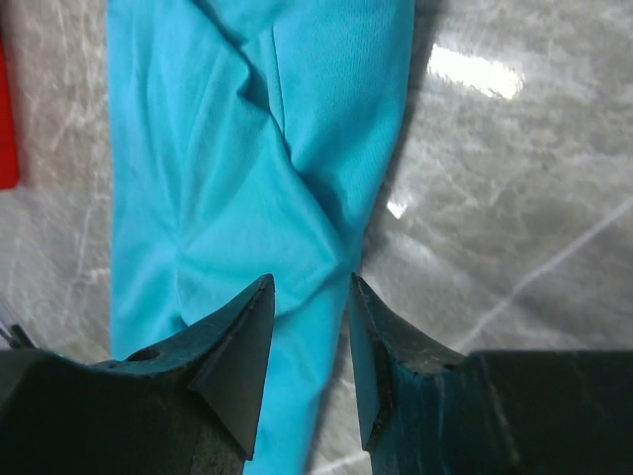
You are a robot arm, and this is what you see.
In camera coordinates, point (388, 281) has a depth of 18.7 centimetres.
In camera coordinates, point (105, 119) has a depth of 30.4 centimetres.
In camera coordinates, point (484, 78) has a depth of 14.0 centimetres.
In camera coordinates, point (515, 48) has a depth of 13.2 centimetres.
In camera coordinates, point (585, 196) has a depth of 13.1 centimetres.
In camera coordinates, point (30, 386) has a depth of 3.3 centimetres.
